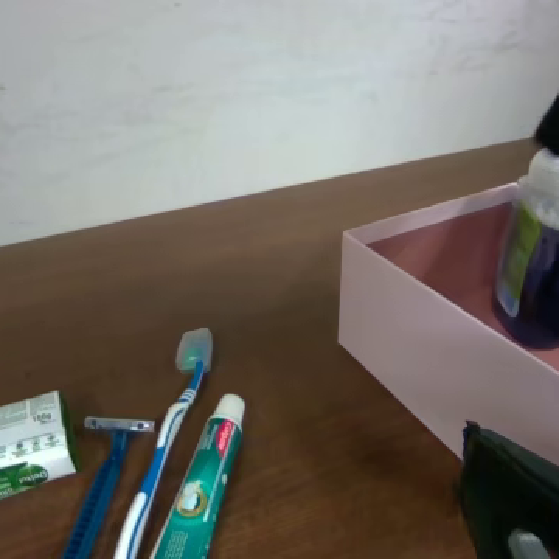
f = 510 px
Operator: Distance from the end of the fingers to the toothbrush, please. In centimeters, please.
Robot: 28 centimetres
